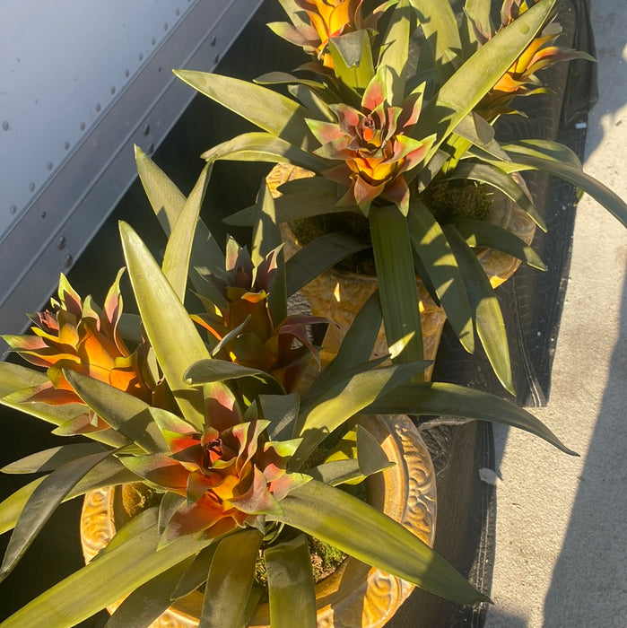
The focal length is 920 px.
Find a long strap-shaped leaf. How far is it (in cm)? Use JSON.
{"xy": [372, 539], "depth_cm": 85.4}
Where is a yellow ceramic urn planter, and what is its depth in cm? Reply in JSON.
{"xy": [352, 574], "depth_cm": 98.2}
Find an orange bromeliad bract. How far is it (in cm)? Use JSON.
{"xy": [219, 472], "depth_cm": 82.2}
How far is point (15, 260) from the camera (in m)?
1.22
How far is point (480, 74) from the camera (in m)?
1.12
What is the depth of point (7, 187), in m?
1.18
